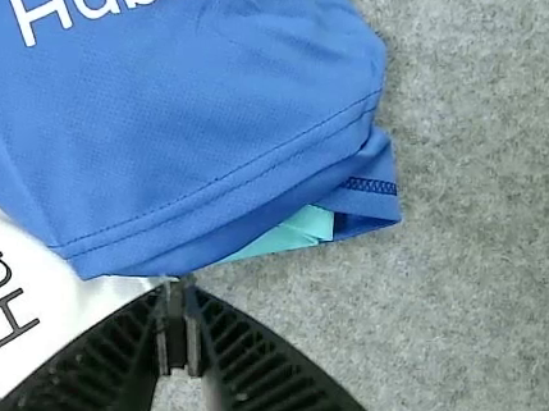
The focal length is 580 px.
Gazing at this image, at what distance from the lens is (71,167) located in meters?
0.20

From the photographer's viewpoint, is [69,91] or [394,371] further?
[394,371]

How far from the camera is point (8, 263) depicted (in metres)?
0.22

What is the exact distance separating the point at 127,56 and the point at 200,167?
45mm

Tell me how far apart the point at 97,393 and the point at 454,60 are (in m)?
0.24

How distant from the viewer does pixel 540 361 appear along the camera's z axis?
29.8 centimetres

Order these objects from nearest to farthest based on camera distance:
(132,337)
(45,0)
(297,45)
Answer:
(132,337), (45,0), (297,45)

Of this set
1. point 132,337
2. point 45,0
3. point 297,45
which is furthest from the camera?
point 297,45

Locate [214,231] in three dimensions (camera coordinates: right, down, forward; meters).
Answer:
(-0.022, 0.009, 0.214)

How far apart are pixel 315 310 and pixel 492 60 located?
14.0 cm

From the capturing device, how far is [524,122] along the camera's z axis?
0.28 metres

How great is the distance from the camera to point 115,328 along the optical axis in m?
0.12

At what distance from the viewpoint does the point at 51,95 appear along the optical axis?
191mm

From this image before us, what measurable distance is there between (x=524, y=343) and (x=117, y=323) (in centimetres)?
23.8

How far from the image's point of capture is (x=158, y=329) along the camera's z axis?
12.0cm

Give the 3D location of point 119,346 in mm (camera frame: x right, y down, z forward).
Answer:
(-30, 28, 112)

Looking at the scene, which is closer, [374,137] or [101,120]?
[101,120]

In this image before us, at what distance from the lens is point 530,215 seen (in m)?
0.29

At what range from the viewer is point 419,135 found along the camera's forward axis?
281 mm

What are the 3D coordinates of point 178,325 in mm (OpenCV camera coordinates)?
(-21, 26, 125)

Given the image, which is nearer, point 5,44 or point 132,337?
point 132,337

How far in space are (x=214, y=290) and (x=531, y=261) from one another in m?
0.15

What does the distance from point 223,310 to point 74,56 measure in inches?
4.43
